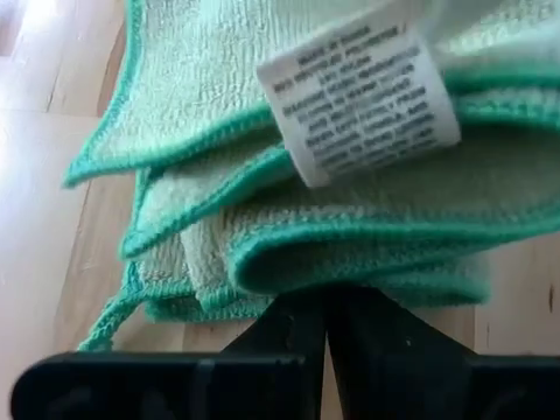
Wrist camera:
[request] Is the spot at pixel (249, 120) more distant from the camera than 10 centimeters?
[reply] No.
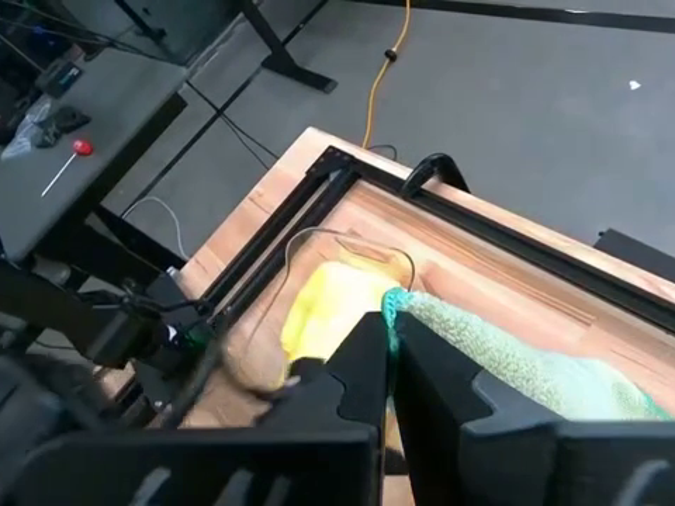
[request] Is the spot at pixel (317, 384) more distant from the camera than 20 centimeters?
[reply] No.
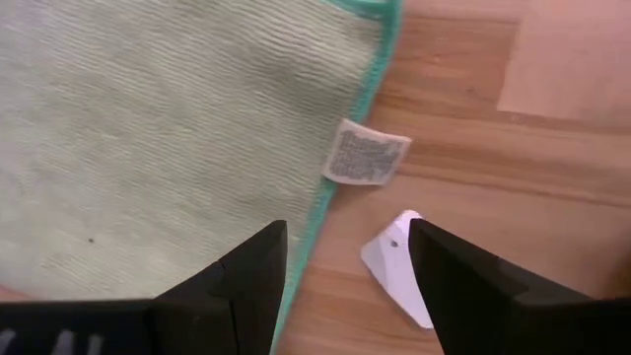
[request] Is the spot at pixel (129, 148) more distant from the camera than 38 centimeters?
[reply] No.
